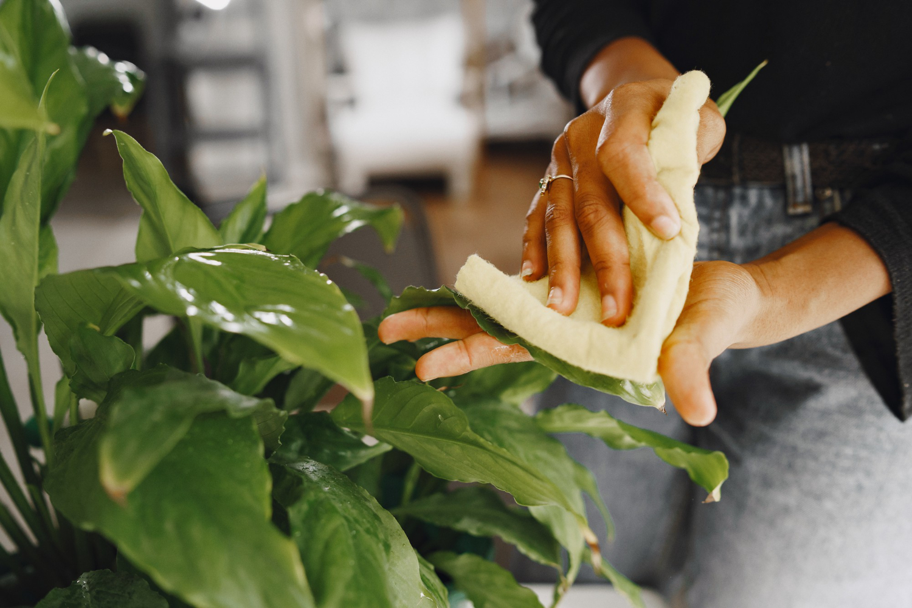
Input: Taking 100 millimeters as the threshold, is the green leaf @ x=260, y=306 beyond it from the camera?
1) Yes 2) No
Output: 1)
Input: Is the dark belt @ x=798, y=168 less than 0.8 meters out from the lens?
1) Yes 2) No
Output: 1)
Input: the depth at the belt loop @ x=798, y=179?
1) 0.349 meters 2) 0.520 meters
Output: 2)
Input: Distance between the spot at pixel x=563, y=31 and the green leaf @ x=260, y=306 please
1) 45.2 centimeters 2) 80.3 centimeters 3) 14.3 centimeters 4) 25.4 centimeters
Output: 1)
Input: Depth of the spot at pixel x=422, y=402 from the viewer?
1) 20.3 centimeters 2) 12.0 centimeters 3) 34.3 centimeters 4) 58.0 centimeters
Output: 3)
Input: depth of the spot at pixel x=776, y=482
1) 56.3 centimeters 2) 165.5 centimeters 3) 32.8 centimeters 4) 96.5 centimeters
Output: 1)
